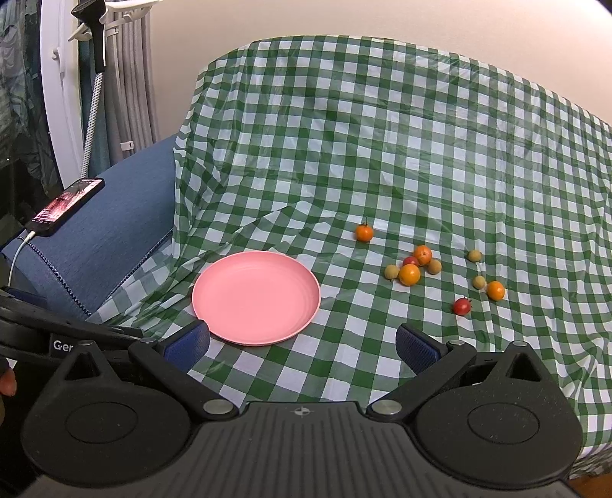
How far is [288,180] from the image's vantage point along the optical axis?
683 mm

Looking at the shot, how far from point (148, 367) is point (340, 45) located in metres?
0.801

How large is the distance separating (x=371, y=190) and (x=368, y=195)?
0.48 inches

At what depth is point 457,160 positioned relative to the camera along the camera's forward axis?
60.9cm

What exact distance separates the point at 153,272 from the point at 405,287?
44.0 cm

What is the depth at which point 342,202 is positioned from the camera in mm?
665

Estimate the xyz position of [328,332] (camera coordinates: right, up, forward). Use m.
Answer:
(0.036, -0.111, 0.408)

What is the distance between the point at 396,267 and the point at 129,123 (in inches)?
39.83

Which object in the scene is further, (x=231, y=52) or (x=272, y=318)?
(x=231, y=52)

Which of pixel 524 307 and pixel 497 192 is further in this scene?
pixel 497 192

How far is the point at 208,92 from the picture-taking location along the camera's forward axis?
634mm

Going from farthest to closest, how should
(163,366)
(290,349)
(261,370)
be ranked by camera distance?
(290,349), (261,370), (163,366)

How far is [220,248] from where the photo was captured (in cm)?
52.9

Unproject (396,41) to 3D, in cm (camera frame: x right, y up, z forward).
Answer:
(24.6, 56.9, 57.4)

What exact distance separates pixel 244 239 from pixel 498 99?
0.748 metres

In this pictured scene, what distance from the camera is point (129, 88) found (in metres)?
0.757

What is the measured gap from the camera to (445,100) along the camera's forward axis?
59.0 centimetres

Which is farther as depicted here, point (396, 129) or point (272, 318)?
point (396, 129)

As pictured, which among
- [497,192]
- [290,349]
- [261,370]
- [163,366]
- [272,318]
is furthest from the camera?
[497,192]

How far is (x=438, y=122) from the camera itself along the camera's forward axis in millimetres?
611

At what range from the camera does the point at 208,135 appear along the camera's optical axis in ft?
2.090

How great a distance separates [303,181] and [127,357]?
25.40 inches

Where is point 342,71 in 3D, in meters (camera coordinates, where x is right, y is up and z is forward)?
(0.100, 0.473, 0.618)
